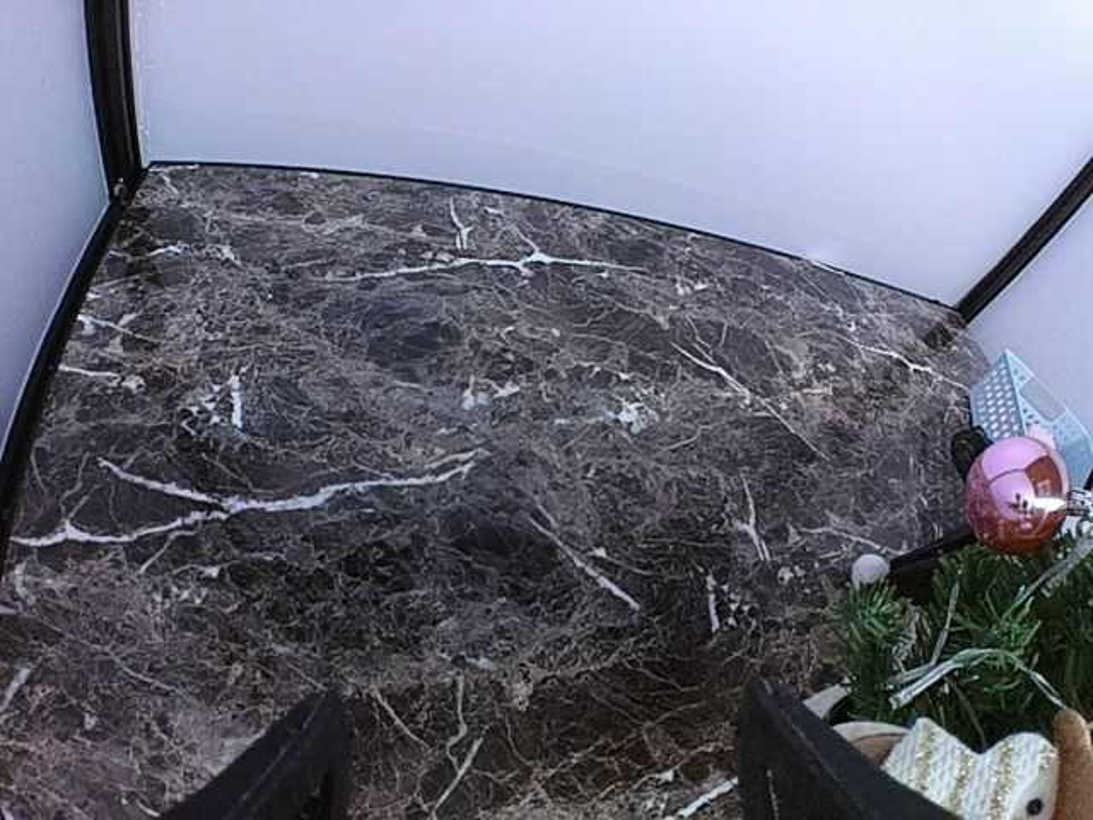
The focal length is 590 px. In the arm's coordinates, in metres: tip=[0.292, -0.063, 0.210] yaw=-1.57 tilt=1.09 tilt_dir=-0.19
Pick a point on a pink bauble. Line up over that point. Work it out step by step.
Pink bauble: at (1018, 482)
Spot straight below the gripper: (408, 763)
Offset right in the image ≈ 0.185 m
Offset up in the image ≈ 0.065 m
Image right, in the arm's axes = (cos(yaw), sin(yaw)) = (cos(-1.57), sin(-1.57)) = (0.001, -1.000)
Image up, in the arm's axes = (-sin(yaw), cos(yaw)) = (1.000, 0.001)
Move = offset right * image right + offset up * image up = 0.185 * (0.001, -1.000) + 0.065 * (1.000, 0.001) = (0.065, -0.185) m
Goal = tip + move = (0.292, -0.063) + (0.065, -0.185) = (0.357, -0.248) m
Distance to move = sqrt(0.065^2 + (-0.185)^2) = 0.196 m
Lined up before the move (within 0.02 m)? 0.196 >= 0.02, so no
